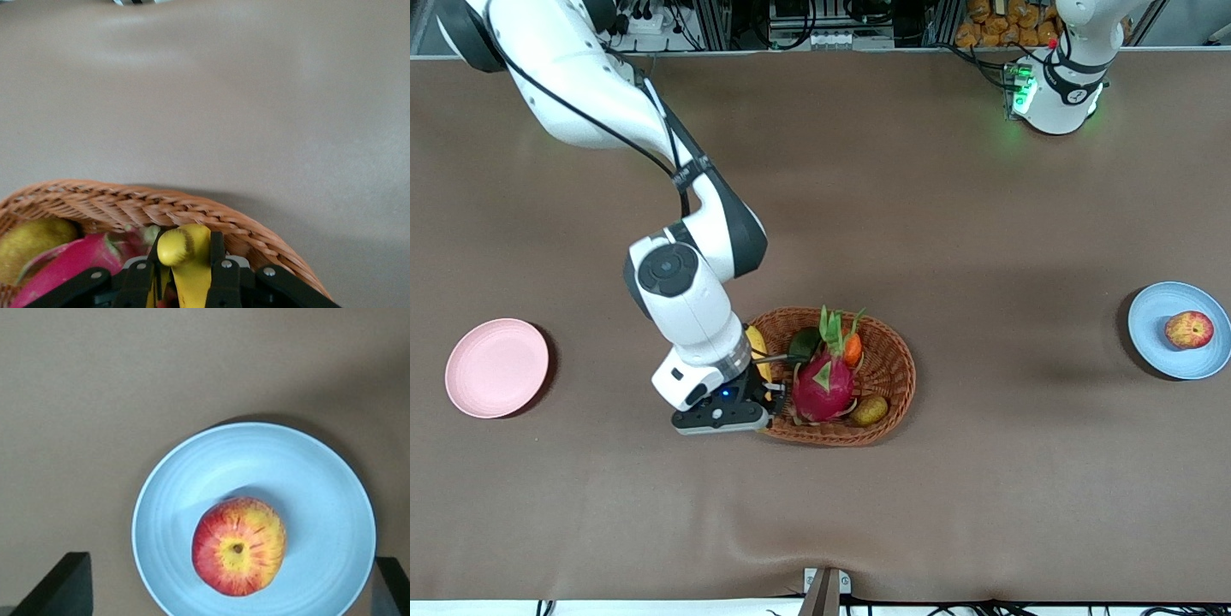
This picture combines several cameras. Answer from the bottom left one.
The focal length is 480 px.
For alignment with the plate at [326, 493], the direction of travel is right.
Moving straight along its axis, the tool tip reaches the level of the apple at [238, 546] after 183 mm.
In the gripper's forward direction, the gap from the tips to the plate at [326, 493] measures 229 mm.
